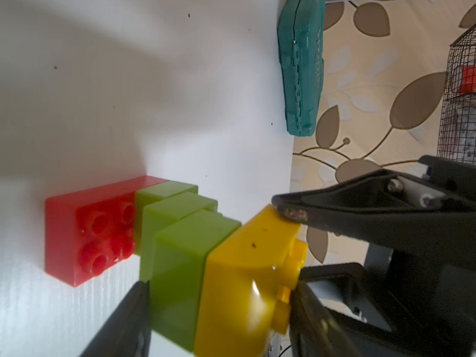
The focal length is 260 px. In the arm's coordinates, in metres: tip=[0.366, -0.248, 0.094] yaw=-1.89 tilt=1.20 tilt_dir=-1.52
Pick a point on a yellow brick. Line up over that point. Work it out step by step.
Yellow brick: pixel (245, 286)
Going straight down, the gripper lands at: (221, 295)
Error right in the picture ≈ -0.015 m, after correcting for the viewing angle (in raw pixels, the point is right of the landing spot)
Error up in the picture ≈ 0.015 m
Picture right, in the arm's axes = (cos(yaw), sin(yaw)) = (cos(-1.89), sin(-1.89)) = (-0.314, -0.949)
Picture up, in the arm's axes = (-sin(yaw), cos(yaw)) = (0.949, -0.314)
Move = error right × picture right + error up × picture up = -0.015 × (-0.314, -0.949) + 0.015 × (0.949, -0.314) = (0.019, 0.010) m
Target = tip + move = (0.366, -0.248) + (0.019, 0.010) = (0.385, -0.238) m
Distance to move = √(0.019² + 0.010²) = 0.021 m
Lined up before moving (within 0.02 m)? 0.021 ≥ 0.02, so no
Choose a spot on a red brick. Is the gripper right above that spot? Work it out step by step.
Red brick: pixel (91, 230)
Going straight down, the gripper lands at: (221, 295)
Error right in the picture ≈ -0.009 m
Error up in the picture ≈ 0.018 m
Picture right, in the arm's axes = (cos(yaw), sin(yaw)) = (cos(-1.89), sin(-1.89)) = (-0.314, -0.949)
Picture up, in the arm's axes = (-sin(yaw), cos(yaw)) = (0.949, -0.314)
Move = error right × picture right + error up × picture up = -0.009 × (-0.314, -0.949) + 0.018 × (0.949, -0.314) = (0.020, 0.003) m
Target = tip + move = (0.366, -0.248) + (0.020, 0.003) = (0.386, -0.245) m
Distance to move = √(0.020² + 0.003²) = 0.02022 m
Lined up (within 0.02 m)? 0.02022 ≥ 0.02, so no
